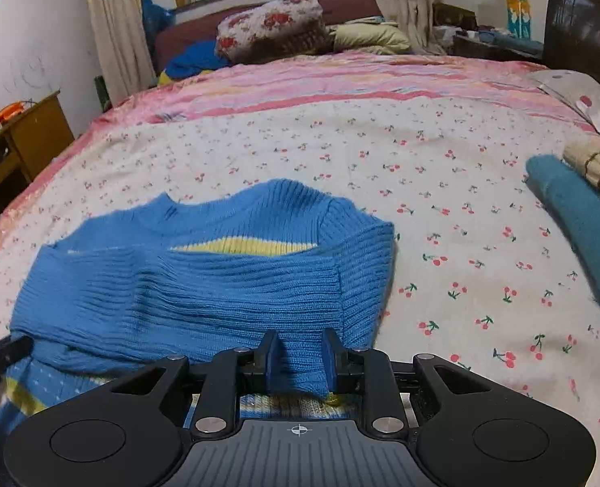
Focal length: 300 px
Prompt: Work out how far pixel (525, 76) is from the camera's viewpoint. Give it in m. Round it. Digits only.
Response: 0.69

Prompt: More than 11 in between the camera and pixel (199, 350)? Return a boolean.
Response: false

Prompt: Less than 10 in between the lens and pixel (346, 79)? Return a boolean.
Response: false

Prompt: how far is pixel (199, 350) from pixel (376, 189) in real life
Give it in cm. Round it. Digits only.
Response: 22

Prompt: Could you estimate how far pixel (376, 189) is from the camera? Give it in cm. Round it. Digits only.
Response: 30

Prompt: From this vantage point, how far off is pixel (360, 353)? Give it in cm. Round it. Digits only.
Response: 9

